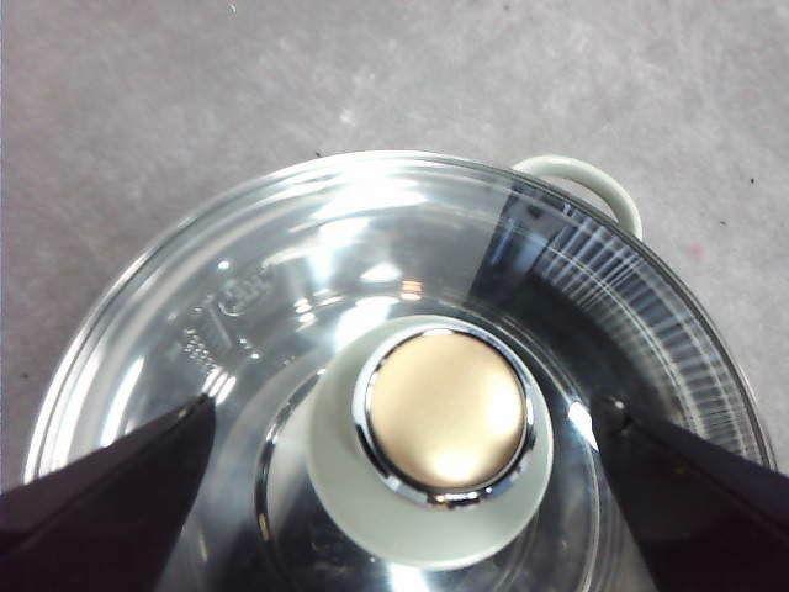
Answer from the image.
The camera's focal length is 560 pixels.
Starting from the lid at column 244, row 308, which way in the image do you go to reach the pot handle: up or down?
A) up
B) down
A)
The pot handle left of gripper?
A) No
B) Yes
A)
Against the pot handle, is the lid positioned right or left in this shot?
A) left
B) right
A)
Say the robot moves its gripper 7.1 inches forward in the direction it's pointing. Would the fingertips end up past where they'd be level with the lid?
A) Yes
B) No
A)
